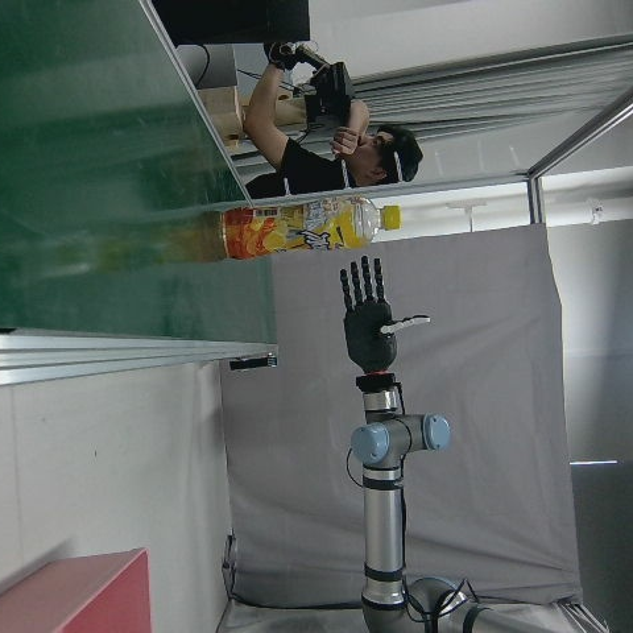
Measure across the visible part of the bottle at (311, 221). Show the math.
True span: about 5.9 cm
Opposite edges: (309, 202), (314, 248)
Apparent span = sqrt((314 - 309)^2 + (248 - 202)^2) = 46 px
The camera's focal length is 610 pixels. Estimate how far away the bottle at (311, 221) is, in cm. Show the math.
Distance = focal length * true span / apparent span = 610 * 5.9 / 46 = 78.2 cm
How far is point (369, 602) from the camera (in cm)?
122.7
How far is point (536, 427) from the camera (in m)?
1.636
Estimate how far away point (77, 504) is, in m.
0.746
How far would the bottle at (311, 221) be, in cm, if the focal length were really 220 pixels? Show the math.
Distance = focal length * true span / apparent span = 220 * 5.9 / 46 = 28.2 cm
